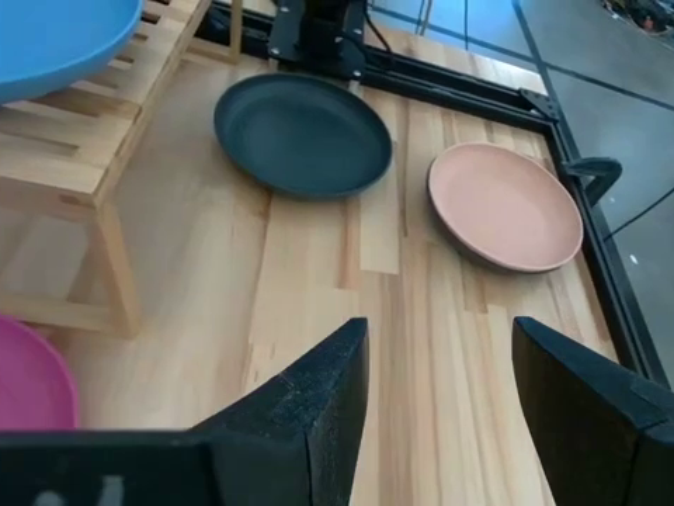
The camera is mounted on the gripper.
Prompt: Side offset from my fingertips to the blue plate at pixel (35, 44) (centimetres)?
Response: left: 21 centimetres

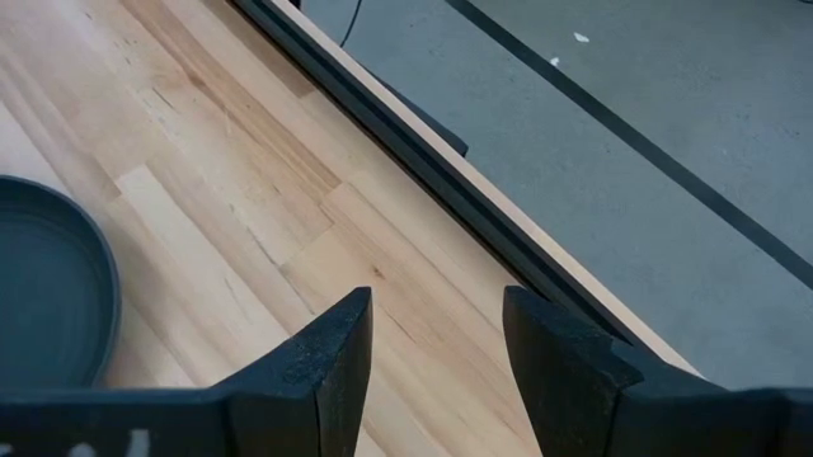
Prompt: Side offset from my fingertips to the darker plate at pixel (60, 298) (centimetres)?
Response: left: 21 centimetres

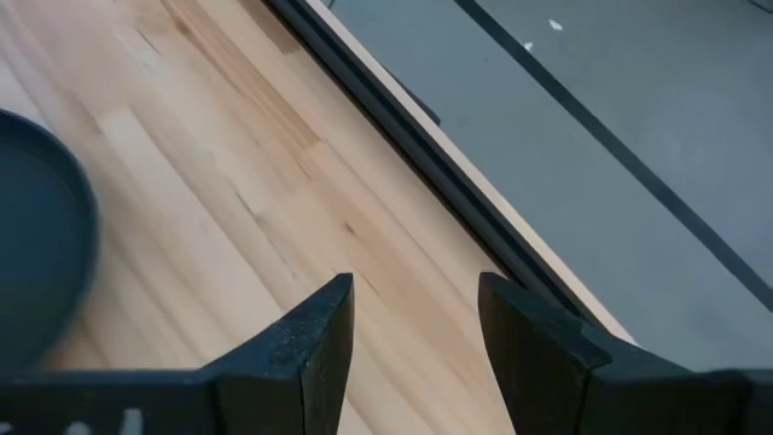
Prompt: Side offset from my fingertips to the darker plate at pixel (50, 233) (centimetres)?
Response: left: 21 centimetres

